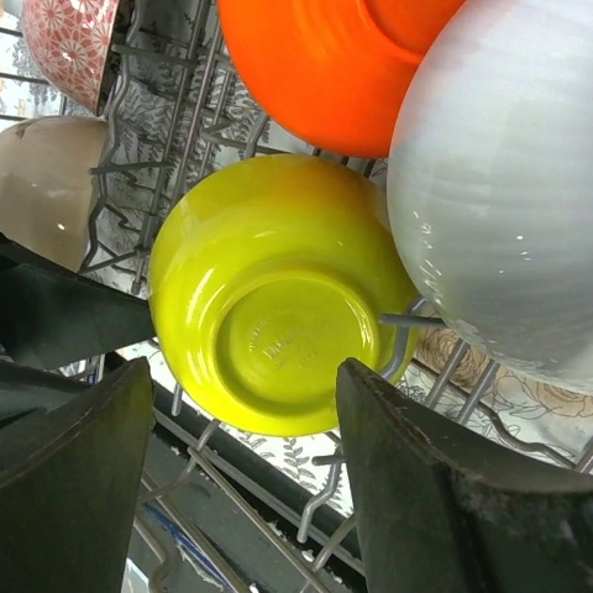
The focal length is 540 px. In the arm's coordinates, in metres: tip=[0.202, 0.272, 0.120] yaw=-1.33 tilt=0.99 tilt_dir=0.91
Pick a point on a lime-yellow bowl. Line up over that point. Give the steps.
Lime-yellow bowl: at (278, 277)
Where the gripper would land: (321, 345)
Error right in the picture ≈ -0.007 m
Error up in the picture ≈ 0.023 m
Picture right, in the arm's axes = (cos(yaw), sin(yaw)) = (cos(-1.33), sin(-1.33)) = (0.238, -0.971)
Picture up, in the arm's axes = (-sin(yaw), cos(yaw)) = (0.971, 0.238)
Move = error right × picture right + error up × picture up = -0.007 × (0.238, -0.971) + 0.023 × (0.971, 0.238) = (0.021, 0.012) m
New position = tip + move = (0.202, 0.272) + (0.021, 0.012) = (0.223, 0.284) m
Distance to move = √(0.021² + 0.012²) = 0.024 m
Lined up before the move (within 0.02 m)? 0.024 ≥ 0.02, so no
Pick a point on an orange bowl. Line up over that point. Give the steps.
Orange bowl: at (326, 54)
Where the gripper would land: (321, 345)
Error right in the picture ≈ 0.009 m
Error up in the picture ≈ 0.086 m
Picture right, in the arm's axes = (cos(yaw), sin(yaw)) = (cos(-1.33), sin(-1.33)) = (0.238, -0.971)
Picture up, in the arm's axes = (-sin(yaw), cos(yaw)) = (0.971, 0.238)
Move = error right × picture right + error up × picture up = 0.009 × (0.238, -0.971) + 0.086 × (0.971, 0.238) = (0.086, 0.012) m
New position = tip + move = (0.202, 0.272) + (0.086, 0.012) = (0.288, 0.284) m
Distance to move = √(0.086² + 0.012²) = 0.087 m
Lined up before the move (within 0.02 m)? 0.087 ≥ 0.02, so no
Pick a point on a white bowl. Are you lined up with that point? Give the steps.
White bowl: at (27, 192)
Where the gripper would land: (321, 345)
Error right in the picture ≈ -0.172 m
Error up in the picture ≈ 0.056 m
Picture right, in the arm's axes = (cos(yaw), sin(yaw)) = (cos(-1.33), sin(-1.33)) = (0.238, -0.971)
Picture up, in the arm's axes = (-sin(yaw), cos(yaw)) = (0.971, 0.238)
Move = error right × picture right + error up × picture up = -0.172 × (0.238, -0.971) + 0.056 × (0.971, 0.238) = (0.013, 0.180) m
New position = tip + move = (0.202, 0.272) + (0.013, 0.180) = (0.215, 0.452) m
Distance to move = √(0.013² + 0.180²) = 0.180 m
Lined up (within 0.02 m)? 0.180 ≥ 0.02, so no
